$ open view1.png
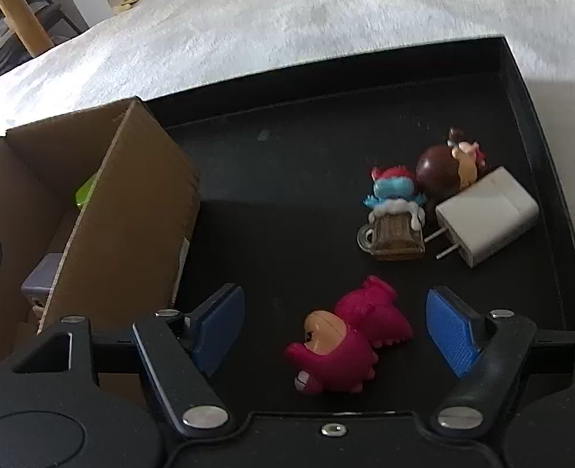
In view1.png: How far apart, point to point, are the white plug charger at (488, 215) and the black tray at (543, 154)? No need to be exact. Roughly 5 cm.
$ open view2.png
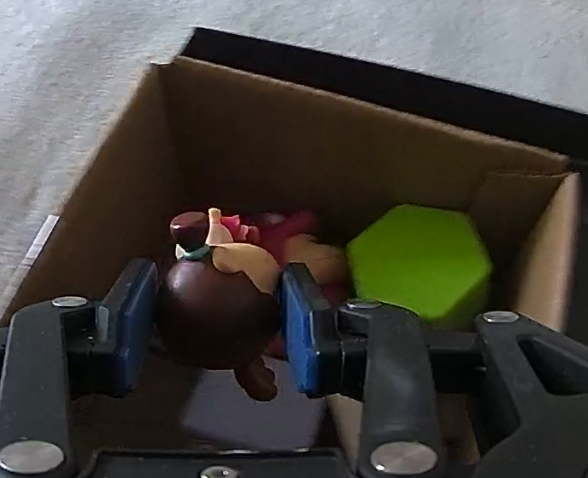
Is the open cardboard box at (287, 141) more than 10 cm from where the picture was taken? Yes.
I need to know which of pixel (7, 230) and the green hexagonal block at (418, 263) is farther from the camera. Pixel (7, 230).
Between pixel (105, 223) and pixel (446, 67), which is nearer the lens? Pixel (105, 223).
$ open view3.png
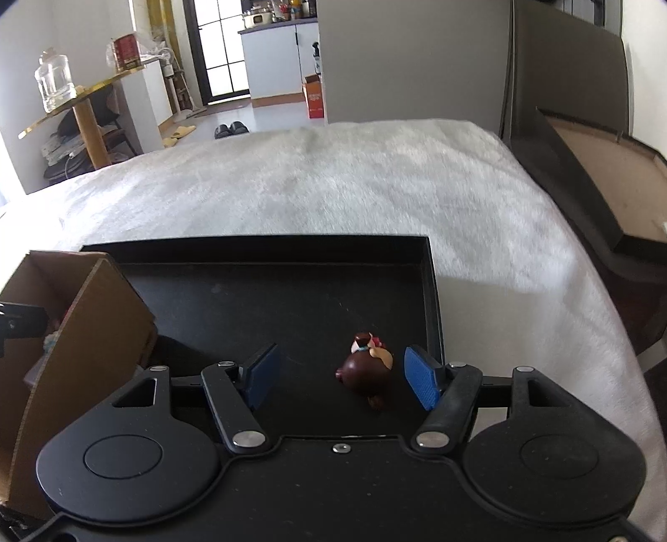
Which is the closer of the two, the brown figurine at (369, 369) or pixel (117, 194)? The brown figurine at (369, 369).
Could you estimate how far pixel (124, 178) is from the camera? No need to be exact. Roughly 56 cm.
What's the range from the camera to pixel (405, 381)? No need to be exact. Roughly 20 cm.
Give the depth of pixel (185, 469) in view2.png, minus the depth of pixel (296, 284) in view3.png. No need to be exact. -21 cm.
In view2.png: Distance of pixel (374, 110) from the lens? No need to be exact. Roughly 21 cm.
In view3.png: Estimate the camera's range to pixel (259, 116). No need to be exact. Roughly 216 cm.
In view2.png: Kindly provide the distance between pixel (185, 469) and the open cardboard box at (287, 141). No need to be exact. Roughly 18 cm.
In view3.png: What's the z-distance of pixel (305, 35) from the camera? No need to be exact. Roughly 194 cm.
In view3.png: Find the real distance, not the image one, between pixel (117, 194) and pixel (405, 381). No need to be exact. Roughly 62 cm.
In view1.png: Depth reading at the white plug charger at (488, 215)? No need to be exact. Roughly 21 cm.
